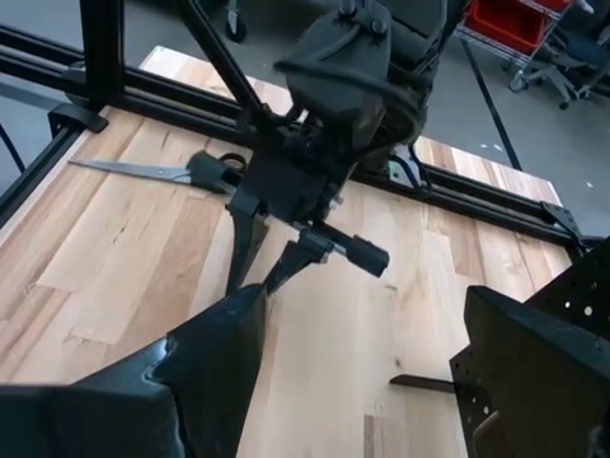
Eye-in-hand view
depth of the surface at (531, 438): 7.4 centimeters
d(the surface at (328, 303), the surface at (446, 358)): 14.4 centimeters
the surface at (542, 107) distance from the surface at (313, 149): 350.7 centimeters
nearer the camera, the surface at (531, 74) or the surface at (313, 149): the surface at (313, 149)
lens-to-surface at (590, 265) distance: 28.1 centimeters
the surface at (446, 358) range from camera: 44.1 centimeters
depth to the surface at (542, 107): 312.7 centimeters
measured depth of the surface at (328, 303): 44.6 centimeters
